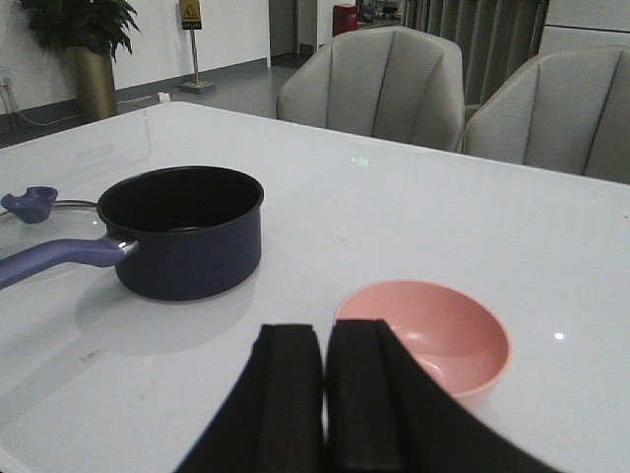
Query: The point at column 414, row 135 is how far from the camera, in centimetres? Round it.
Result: 119 cm
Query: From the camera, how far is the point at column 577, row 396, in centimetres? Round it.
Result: 40 cm
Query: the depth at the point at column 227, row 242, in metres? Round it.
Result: 0.48 m
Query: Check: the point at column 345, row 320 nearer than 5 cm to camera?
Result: no
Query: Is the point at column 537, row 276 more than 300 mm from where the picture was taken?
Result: yes
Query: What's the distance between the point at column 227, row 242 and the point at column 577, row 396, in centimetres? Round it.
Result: 33 cm
